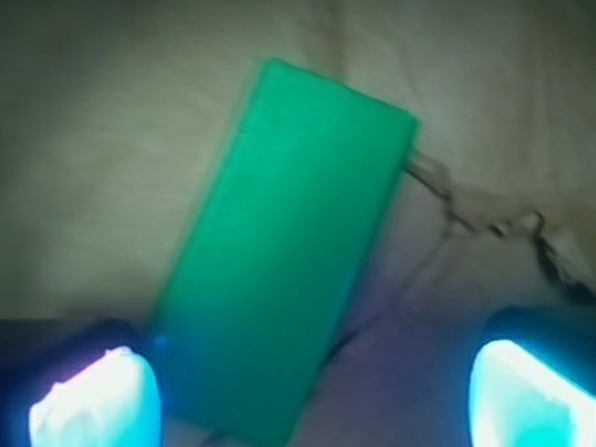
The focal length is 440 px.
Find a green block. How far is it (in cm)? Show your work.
Location: (277, 241)
Endpoints: (201, 425), (343, 86)
Size in the image = sqrt((343 - 201)^2 + (425 - 86)^2) = 368 px
Actual size ≈ 6.3 cm
Distance from the camera = focal length * actual size / size in the image = 440 * 6.3 / 368 = 7.5 cm
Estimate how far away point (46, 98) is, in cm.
8.4
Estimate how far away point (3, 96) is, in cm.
8.3
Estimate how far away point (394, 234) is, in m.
0.085
